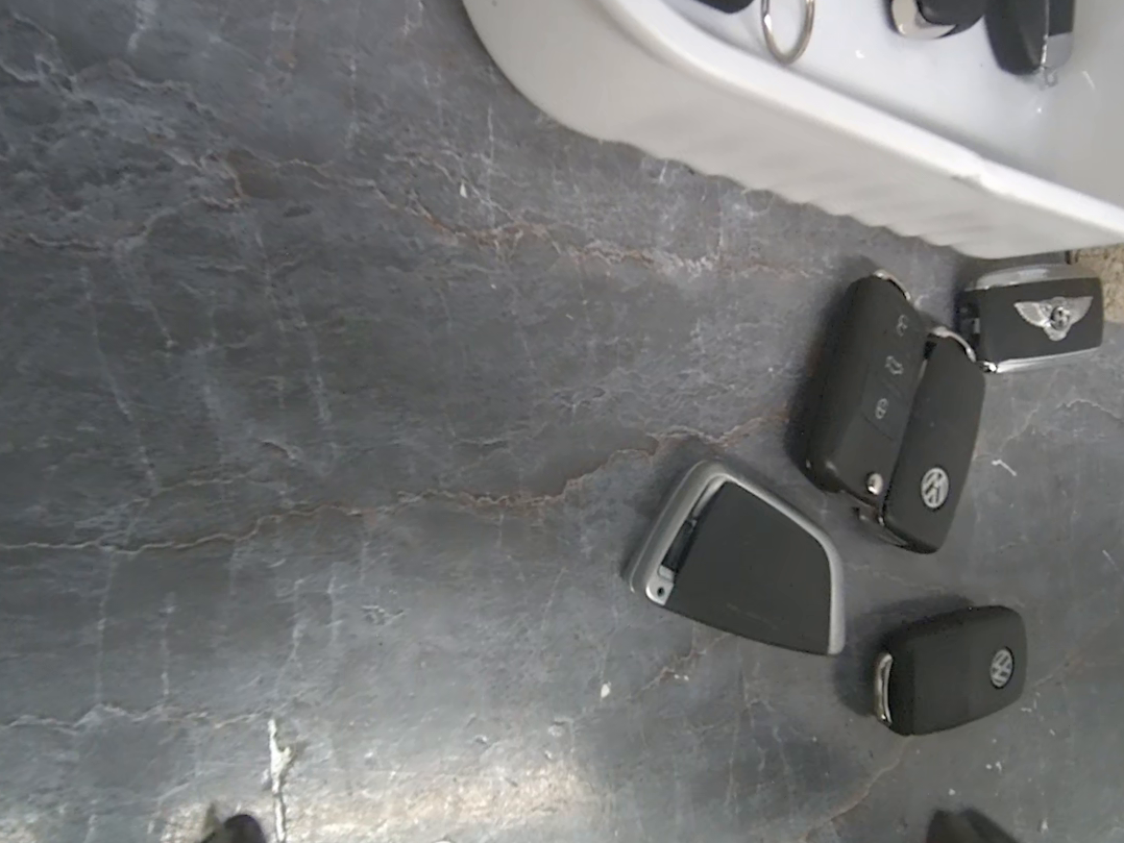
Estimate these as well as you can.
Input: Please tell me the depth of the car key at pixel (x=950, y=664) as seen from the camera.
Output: 23.4 cm
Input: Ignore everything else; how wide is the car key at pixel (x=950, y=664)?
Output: 3.6 cm
